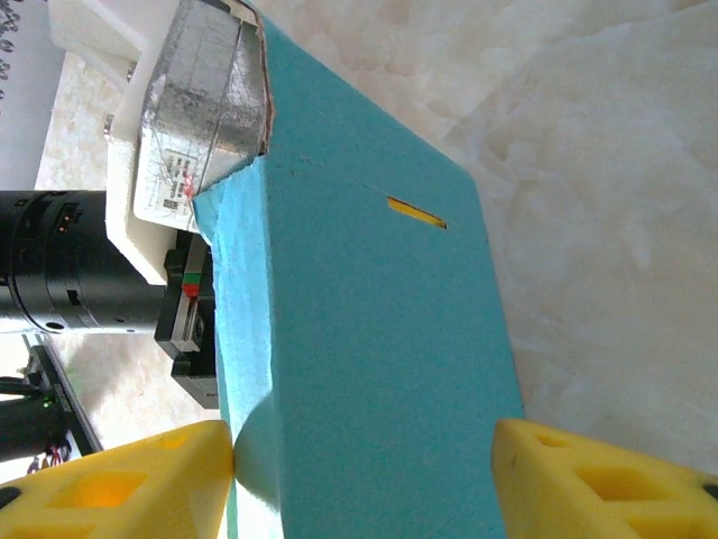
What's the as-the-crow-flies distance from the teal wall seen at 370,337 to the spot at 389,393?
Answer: 0.6 inches.
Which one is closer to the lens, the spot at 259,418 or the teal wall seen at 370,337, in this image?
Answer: The spot at 259,418.
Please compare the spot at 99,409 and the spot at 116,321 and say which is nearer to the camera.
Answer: The spot at 116,321.
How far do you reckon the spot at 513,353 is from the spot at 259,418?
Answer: 5.0 inches.
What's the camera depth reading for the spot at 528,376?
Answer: 7.0 inches.
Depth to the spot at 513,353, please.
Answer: 7.2 inches.
